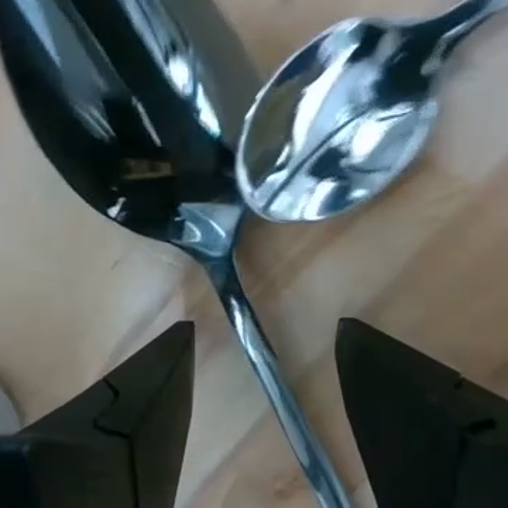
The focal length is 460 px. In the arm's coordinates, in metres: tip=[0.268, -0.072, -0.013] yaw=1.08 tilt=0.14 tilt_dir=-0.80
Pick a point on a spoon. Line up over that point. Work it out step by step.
Spoon: at (342, 113)
Spot straight below the gripper: (267, 337)
Offset right in the image ≈ 0.010 m
Offset up in the image ≈ 0.054 m
Image right, in the arm's axes = (cos(yaw), sin(yaw)) = (cos(1.08), sin(1.08)) = (0.471, 0.882)
Image up, in the arm's axes = (-sin(yaw), cos(yaw)) = (-0.882, 0.471)
Move = offset right * image right + offset up * image up = 0.010 * (0.471, 0.882) + 0.054 * (-0.882, 0.471) = (-0.043, 0.034) m
New position = tip + move = (0.268, -0.072) + (-0.043, 0.034) = (0.225, -0.038) m
Distance to move = sqrt((-0.043)^2 + 0.034^2) = 0.055 m
Lined up to begin with (within 0.02 m)? 0.055 >= 0.02, so no
